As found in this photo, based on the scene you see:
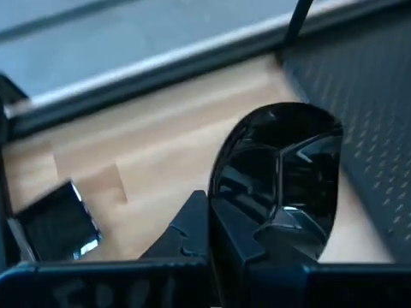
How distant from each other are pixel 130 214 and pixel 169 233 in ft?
0.59

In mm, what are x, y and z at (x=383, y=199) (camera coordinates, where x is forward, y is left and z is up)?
(250, -153, -40)

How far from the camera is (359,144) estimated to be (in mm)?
266

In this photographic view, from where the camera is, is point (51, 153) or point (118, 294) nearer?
point (118, 294)

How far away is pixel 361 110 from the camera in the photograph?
0.911 feet

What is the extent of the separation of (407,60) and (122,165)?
0.30 m

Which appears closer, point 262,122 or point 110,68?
point 262,122

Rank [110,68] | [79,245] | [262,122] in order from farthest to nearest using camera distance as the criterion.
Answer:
[110,68], [79,245], [262,122]

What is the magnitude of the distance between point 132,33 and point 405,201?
1.34 m

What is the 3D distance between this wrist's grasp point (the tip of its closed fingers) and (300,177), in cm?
4.5

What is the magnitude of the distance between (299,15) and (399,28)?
0.485ft

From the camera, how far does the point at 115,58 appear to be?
1.27m

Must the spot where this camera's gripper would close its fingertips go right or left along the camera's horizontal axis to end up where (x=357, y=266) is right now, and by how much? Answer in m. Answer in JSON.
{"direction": "right", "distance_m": 0.018}

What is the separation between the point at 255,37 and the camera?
281mm

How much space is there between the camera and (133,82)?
0.891ft

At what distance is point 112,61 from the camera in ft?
4.15

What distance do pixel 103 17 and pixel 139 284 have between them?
1.58 meters

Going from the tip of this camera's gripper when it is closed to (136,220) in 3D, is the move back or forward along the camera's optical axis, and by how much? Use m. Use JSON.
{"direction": "forward", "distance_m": 0.129}

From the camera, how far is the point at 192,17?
4.393ft

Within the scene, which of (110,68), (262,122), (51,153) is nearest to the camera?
(262,122)

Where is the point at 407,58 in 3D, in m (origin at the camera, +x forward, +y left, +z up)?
(0.298, -0.205, 0.098)

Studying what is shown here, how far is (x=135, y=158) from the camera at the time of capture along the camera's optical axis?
25.7 centimetres

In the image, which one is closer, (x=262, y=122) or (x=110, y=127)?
(x=262, y=122)

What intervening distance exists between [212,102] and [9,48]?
149.7cm

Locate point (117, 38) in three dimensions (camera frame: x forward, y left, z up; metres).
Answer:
(1.309, 0.425, 0.556)

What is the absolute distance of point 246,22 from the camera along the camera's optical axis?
1317mm

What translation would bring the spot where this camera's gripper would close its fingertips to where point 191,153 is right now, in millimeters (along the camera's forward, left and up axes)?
(151, 16, 20)
